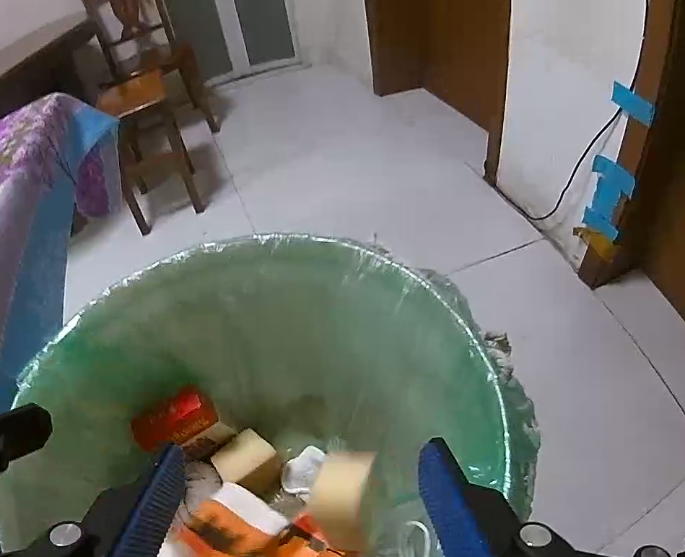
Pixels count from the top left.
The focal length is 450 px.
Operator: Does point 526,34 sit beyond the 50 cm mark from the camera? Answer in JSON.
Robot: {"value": true}
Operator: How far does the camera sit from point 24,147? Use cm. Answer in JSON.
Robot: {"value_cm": 41.2}
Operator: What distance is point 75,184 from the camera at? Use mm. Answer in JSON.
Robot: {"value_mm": 516}
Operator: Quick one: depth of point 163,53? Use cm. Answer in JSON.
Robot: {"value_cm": 183.9}
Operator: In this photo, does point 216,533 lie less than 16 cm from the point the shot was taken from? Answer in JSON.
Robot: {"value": false}
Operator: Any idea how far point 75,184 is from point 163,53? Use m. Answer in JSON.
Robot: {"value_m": 1.715}
